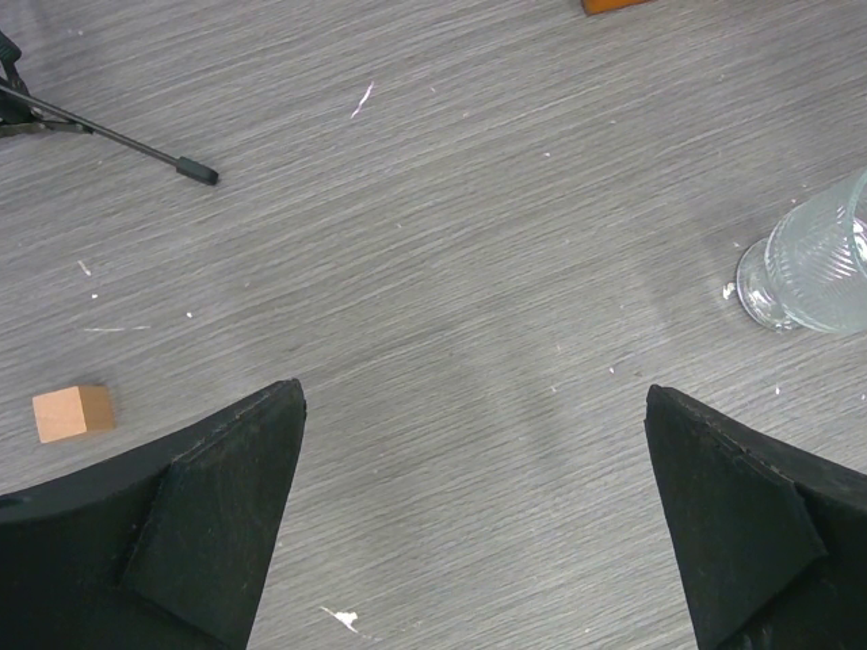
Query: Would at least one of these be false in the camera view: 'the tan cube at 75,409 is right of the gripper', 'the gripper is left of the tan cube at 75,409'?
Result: yes
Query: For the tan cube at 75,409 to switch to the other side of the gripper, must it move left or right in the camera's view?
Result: right
